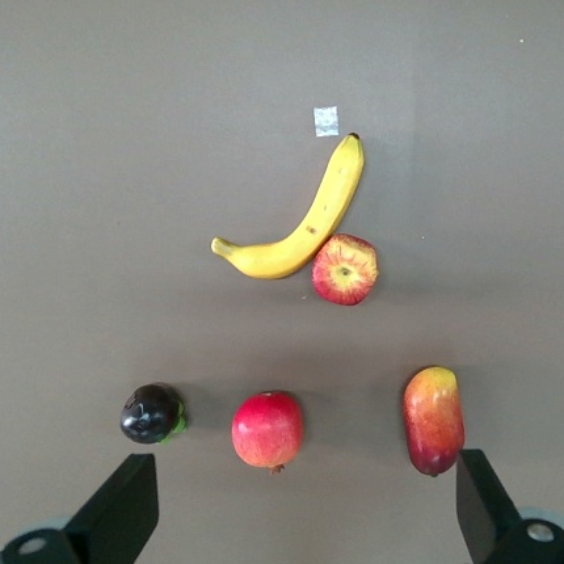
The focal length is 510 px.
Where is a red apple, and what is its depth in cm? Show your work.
Location: (345, 270)
Opposite edges: (329, 300), (360, 239)
Size in the image = √((360 − 329)² + (300 − 239)²) = 68 px
Real size ≈ 6.7 cm
Distance = focal length × real size ÷ size in the image = 510 × 6.7 ÷ 68 = 50.2 cm
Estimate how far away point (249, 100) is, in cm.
52.8
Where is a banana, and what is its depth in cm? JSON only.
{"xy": [278, 259], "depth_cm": 52.4}
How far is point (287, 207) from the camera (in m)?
0.55
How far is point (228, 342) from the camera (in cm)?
57.4
